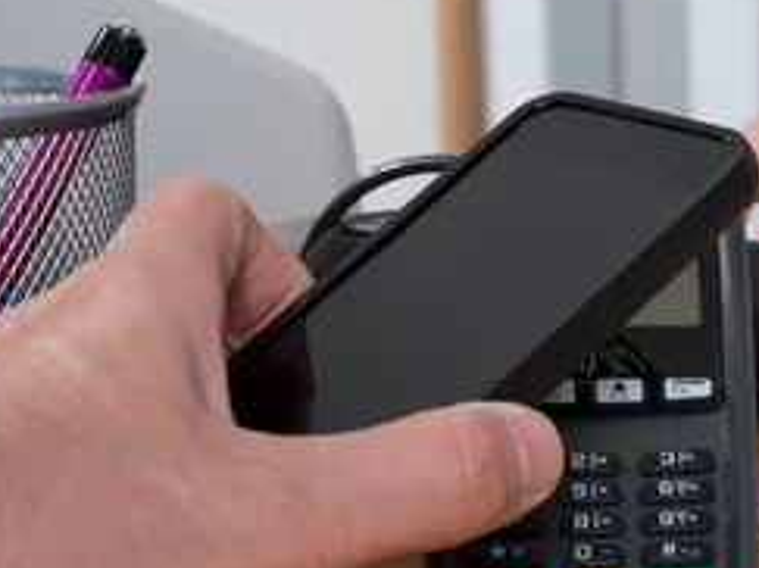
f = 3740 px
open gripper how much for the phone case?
The phone case: about 59 mm.
